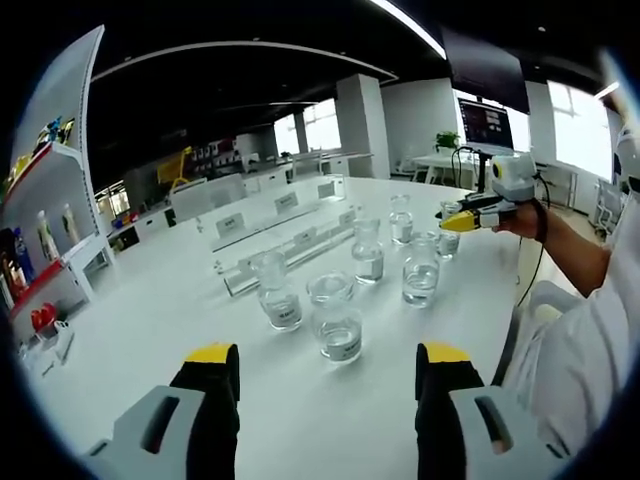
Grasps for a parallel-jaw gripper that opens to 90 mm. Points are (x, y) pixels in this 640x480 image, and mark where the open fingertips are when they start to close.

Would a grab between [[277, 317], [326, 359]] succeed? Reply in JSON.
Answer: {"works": false, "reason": "misses"}

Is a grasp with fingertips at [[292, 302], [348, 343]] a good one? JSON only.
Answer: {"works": true}

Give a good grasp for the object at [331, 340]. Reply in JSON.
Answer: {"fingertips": [[300, 318], [367, 307]]}

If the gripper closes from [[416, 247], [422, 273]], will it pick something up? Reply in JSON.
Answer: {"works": true}

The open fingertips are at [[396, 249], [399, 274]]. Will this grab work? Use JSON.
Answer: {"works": false, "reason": "slips"}

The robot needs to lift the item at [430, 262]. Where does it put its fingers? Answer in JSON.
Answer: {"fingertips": [[400, 260], [447, 262]]}

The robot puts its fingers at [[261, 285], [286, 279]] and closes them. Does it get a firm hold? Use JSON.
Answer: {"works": false, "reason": "too_narrow"}

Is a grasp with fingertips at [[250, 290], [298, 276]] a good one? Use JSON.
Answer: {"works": true}

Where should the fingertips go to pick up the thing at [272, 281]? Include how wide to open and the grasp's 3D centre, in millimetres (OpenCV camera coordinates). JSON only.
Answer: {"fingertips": [[240, 292], [308, 272]], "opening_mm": 80, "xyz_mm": [-58, 42, 225]}

